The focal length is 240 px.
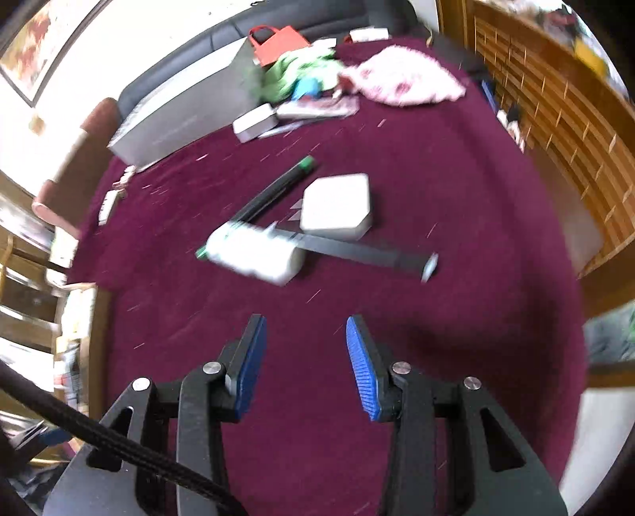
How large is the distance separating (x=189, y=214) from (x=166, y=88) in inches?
14.36

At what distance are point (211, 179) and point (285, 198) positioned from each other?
12.4 centimetres

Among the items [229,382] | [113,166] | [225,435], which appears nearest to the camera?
[229,382]

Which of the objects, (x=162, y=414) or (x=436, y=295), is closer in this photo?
(x=162, y=414)

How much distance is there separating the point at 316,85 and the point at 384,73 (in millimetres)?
100

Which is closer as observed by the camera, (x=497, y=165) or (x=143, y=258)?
(x=497, y=165)

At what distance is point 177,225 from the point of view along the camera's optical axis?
0.921 feet

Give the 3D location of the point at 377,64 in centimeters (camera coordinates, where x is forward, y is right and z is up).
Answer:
(22.5, 9.1, 24.9)

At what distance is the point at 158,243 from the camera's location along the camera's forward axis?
0.283 m

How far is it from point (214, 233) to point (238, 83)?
214 millimetres

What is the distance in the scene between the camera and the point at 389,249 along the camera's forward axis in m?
0.182

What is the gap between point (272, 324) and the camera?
19.5 centimetres

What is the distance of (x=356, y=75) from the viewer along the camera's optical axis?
225 mm

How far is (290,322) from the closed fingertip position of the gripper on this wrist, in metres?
0.065

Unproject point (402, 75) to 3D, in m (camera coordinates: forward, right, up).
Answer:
(0.211, 0.115, 0.220)

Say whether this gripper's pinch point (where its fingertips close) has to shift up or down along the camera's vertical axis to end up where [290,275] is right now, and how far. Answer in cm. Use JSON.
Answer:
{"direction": "up", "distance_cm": 2.6}

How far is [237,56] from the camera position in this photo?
0.779 feet

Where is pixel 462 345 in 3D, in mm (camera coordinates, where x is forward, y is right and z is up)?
(142, 113, -61)

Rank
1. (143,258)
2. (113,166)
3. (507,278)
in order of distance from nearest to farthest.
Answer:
(507,278)
(143,258)
(113,166)

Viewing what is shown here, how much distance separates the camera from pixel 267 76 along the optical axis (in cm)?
33.4

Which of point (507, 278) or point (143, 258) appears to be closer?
point (507, 278)

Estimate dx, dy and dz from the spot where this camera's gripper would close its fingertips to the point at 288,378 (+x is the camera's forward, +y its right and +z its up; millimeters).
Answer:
(45, -14, -55)

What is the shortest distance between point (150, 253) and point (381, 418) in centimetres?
32.6

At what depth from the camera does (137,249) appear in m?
0.297

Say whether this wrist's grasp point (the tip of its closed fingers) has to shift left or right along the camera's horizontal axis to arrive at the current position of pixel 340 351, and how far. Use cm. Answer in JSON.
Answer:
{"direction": "right", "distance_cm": 2.4}

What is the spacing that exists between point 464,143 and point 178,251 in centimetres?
34.5

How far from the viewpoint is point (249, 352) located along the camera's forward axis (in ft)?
0.287
